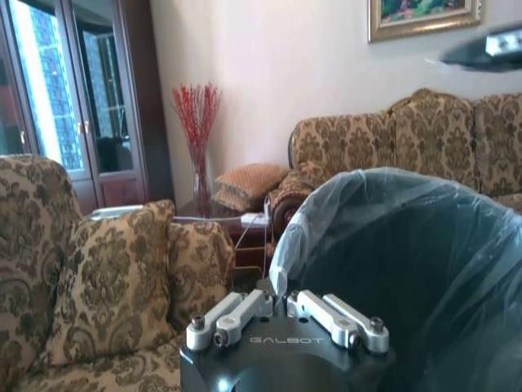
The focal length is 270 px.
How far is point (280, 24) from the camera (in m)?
2.224
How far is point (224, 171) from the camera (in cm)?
245.4
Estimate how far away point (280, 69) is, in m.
2.279
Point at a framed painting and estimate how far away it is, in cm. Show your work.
Location: (392, 18)
Opposite edges: (369, 21), (479, 21)
Size in the image = 479 - 369 = 110 px
Actual size ≈ 81.8 cm
Distance = focal length * actual size / size in the image = 270 * 81.8 / 110 = 200.8 cm
